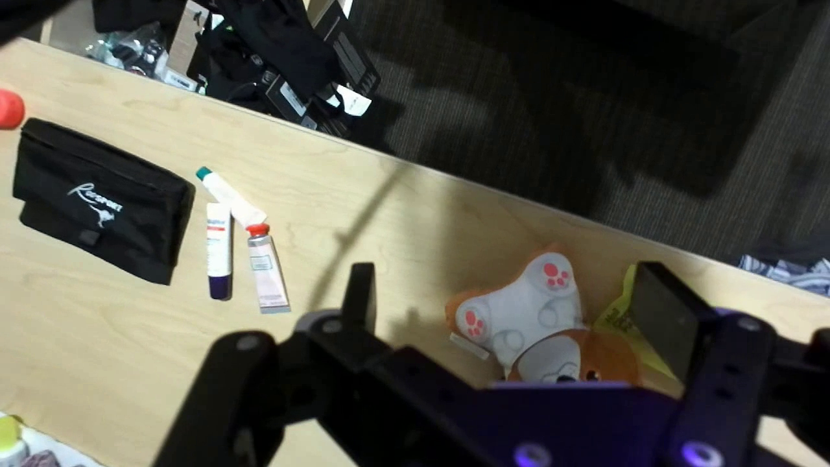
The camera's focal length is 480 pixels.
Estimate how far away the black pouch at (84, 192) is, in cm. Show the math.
Real size: about 16.7 cm
Opposite edges: (16, 162), (183, 237)
Apparent size = sqrt((183 - 16)^2 + (237 - 162)^2) = 183 px
Depth = focal length * real size / apparent size = 480 * 16.7 / 183 = 43.8 cm
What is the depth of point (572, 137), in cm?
107.2
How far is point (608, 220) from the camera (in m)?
1.08
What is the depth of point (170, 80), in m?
0.63
